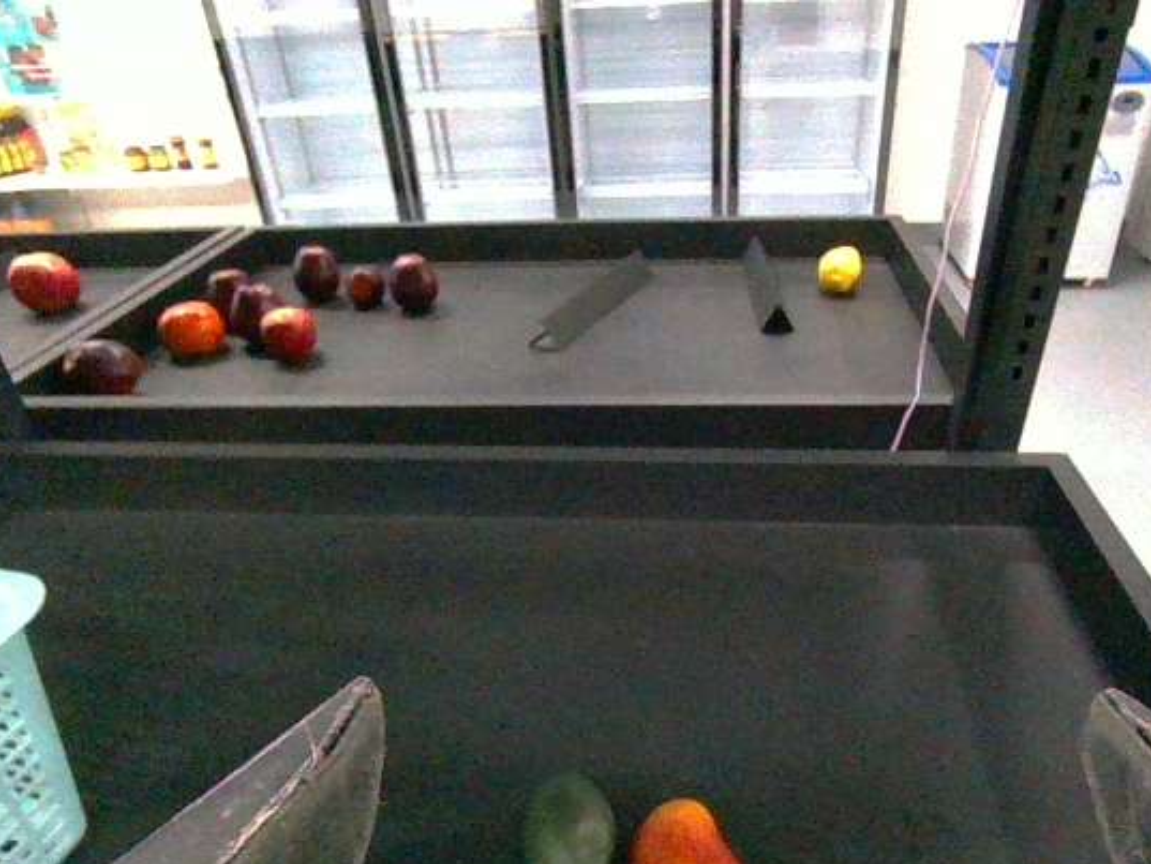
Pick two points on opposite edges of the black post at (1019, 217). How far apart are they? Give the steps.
True size ≈ 7.3 cm
Edges: (988, 209), (1075, 232)
Size in the image = sqrt((1075 - 988)^2 + (232 - 209)^2) = 90 px
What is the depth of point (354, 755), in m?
0.09
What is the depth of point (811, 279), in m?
1.42
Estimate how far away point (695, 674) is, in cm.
66.2
